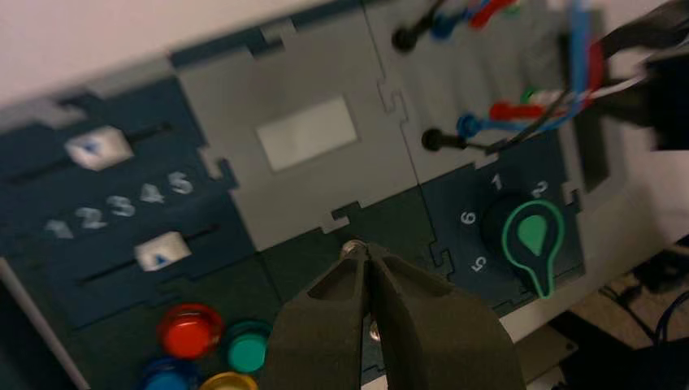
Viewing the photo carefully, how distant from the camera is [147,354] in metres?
0.189

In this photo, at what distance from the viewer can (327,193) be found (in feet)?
0.640

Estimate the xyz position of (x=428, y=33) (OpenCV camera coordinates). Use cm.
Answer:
(4.6, -9.0, 19.1)

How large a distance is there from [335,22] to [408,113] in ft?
0.201

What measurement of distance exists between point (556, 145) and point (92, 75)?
26.0cm

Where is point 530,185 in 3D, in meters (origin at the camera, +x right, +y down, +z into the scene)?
(0.119, -0.008, 0.223)

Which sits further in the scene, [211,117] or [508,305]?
[508,305]

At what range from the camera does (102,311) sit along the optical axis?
18.0cm

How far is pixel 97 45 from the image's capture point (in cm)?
16.0

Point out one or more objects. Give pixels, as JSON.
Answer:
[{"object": "top switch", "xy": [353, 248]}]

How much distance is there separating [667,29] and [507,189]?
10.4 cm

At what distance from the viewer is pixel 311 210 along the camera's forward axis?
0.195 metres

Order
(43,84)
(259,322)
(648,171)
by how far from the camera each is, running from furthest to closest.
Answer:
(648,171) → (259,322) → (43,84)

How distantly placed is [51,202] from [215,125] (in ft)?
0.278

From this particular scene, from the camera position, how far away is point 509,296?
234 mm

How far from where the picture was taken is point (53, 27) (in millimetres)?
155

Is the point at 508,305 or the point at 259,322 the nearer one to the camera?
the point at 259,322

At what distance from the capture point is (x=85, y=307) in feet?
0.582
